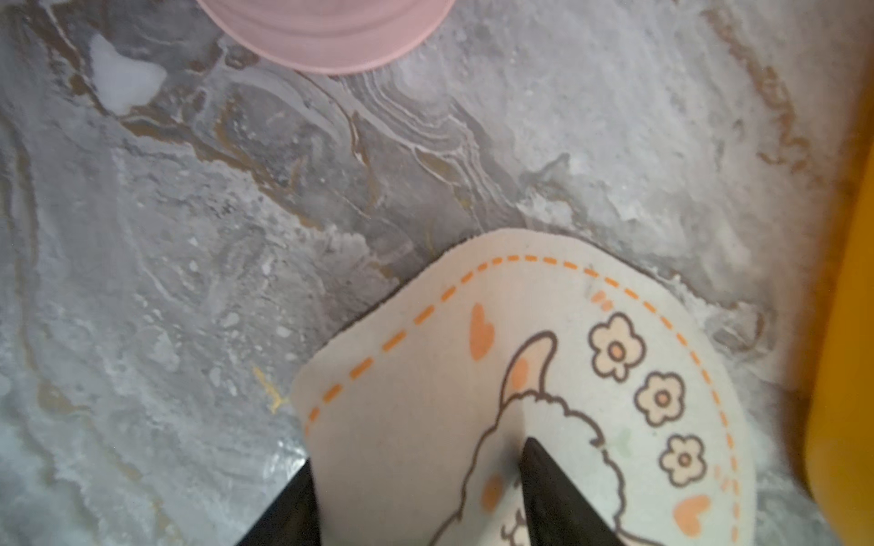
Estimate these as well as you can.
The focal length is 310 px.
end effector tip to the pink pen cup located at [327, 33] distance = 0.119 m.
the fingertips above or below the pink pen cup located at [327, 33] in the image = Below.
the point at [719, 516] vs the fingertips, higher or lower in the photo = Lower.
